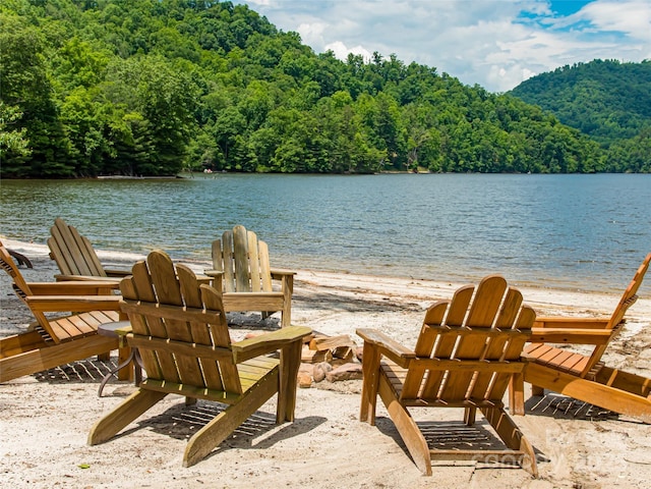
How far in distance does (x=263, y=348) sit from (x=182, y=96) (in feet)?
237

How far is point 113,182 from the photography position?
2339 inches

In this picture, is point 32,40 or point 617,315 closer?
point 617,315

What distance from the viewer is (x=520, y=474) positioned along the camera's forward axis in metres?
3.83

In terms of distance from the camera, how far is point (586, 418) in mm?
4852

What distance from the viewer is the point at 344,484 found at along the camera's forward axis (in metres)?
3.57

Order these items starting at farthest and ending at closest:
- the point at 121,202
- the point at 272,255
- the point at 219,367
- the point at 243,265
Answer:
the point at 121,202 → the point at 272,255 → the point at 243,265 → the point at 219,367

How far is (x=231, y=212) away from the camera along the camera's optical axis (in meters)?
36.6

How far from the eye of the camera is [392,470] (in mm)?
3809

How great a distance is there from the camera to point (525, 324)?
12.5 ft

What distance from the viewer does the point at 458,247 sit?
78.4ft

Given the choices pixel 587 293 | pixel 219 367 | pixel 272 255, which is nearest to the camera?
pixel 219 367

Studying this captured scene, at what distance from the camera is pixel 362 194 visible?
2413 inches

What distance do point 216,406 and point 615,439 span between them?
277 centimetres

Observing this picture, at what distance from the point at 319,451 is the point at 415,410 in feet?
3.72

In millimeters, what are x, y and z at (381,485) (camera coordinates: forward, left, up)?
(3594, -307, -1308)

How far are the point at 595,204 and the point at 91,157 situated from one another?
46735 millimetres

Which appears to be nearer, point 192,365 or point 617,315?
point 192,365

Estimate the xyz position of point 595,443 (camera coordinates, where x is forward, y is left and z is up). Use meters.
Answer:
(4.34, -1.78, -1.31)

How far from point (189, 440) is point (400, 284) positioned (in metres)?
9.53

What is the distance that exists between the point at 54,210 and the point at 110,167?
38.6 metres

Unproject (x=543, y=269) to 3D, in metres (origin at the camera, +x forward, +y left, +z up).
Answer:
(18.62, -6.15, -0.70)

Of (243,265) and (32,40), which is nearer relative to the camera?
(243,265)
